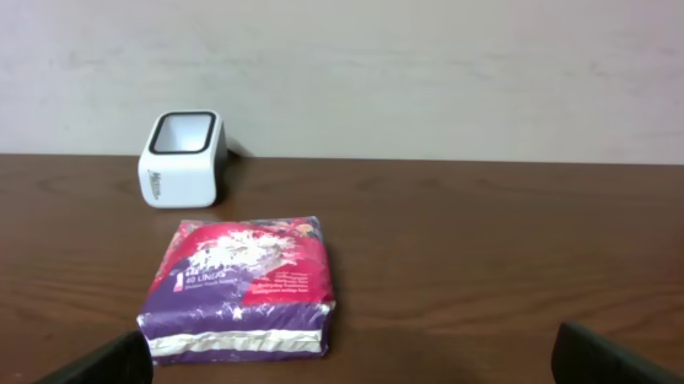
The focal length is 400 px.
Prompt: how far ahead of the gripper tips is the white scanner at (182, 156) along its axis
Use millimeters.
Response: 375 millimeters

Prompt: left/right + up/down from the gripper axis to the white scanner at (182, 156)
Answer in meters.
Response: left 0.191 meters / down 0.053 meters

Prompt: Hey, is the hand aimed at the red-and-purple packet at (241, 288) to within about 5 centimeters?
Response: nope

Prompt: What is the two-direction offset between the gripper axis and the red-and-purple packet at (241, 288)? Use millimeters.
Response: left 71 millimeters / down 83 millimeters

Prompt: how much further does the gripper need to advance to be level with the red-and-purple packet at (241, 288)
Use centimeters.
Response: 15.3 centimeters

